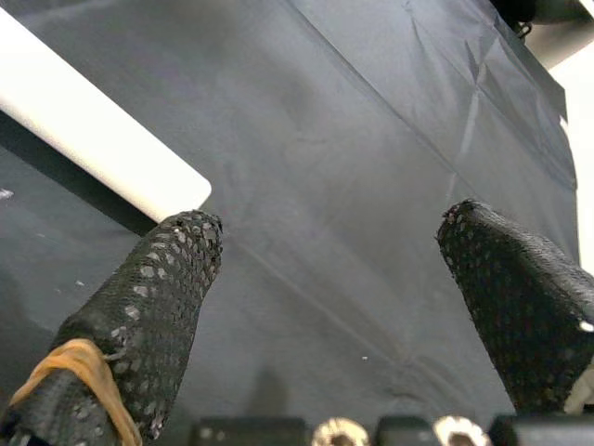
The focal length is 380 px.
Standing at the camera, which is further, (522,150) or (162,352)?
(522,150)

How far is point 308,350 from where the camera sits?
0.22 m

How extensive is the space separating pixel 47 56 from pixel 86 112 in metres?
0.03

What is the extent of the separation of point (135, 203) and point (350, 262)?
0.492 ft

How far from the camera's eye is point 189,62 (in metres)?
0.26

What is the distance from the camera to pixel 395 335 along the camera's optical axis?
263 mm

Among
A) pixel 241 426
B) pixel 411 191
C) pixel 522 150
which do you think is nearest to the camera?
pixel 241 426

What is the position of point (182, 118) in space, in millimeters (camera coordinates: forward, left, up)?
(238, 73, 64)

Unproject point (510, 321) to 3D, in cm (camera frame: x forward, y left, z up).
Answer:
(7.1, -4.1, -2.0)

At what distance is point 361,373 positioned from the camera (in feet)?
0.77

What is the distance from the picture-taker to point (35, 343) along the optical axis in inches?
5.89

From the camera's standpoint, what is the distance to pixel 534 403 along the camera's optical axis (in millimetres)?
66

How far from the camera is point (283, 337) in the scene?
0.21 metres

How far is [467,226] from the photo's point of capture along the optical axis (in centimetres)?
8.9

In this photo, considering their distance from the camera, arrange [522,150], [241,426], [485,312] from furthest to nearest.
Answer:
[522,150], [485,312], [241,426]

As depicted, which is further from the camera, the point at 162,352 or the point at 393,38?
the point at 393,38

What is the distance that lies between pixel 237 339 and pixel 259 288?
0.106ft

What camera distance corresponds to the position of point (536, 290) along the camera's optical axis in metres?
0.07

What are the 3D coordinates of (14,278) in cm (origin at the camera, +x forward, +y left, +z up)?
(15.4, 11.7, -2.4)

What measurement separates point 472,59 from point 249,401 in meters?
0.61

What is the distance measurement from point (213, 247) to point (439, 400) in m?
0.24

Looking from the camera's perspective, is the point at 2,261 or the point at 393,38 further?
the point at 393,38

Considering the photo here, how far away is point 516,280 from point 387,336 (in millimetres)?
203
